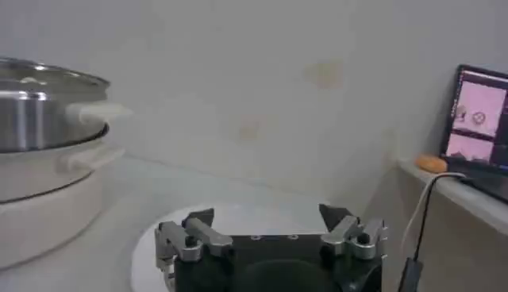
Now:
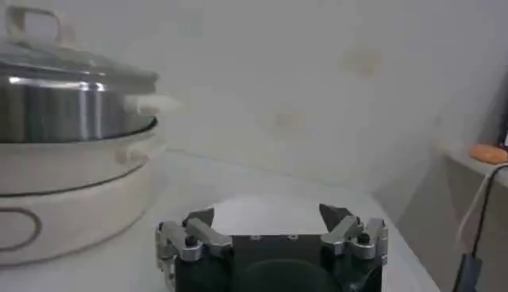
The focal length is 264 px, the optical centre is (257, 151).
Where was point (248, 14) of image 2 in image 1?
[210, 24]
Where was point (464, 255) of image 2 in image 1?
[408, 259]
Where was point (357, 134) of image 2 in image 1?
[316, 144]
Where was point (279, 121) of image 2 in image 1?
[241, 130]
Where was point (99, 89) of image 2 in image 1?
[41, 98]
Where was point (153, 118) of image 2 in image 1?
[104, 126]
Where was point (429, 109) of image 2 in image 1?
[381, 122]
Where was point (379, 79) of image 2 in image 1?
[336, 92]
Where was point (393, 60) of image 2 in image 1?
[348, 75]
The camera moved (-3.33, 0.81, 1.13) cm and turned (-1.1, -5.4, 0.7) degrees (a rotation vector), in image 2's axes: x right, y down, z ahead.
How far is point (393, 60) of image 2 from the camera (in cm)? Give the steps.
In image 1: (348, 75)
Lens distortion: small
Corrected for the turn = (348, 75) rotated by (1.1, 5.4, -0.7) degrees = (376, 65)
Parallax in x = 376 − 393 = -17 px
Pixels from centre = 376 − 257 = 119 px
Depth = (focal length × move right − pixels from centre × move ahead) / parallax = (264 × (-3.33) − 119 × 1.13) / (-17) = (-879.12 − 134.47) / (-17) = -1013.59 / (-17) = 59.6 cm
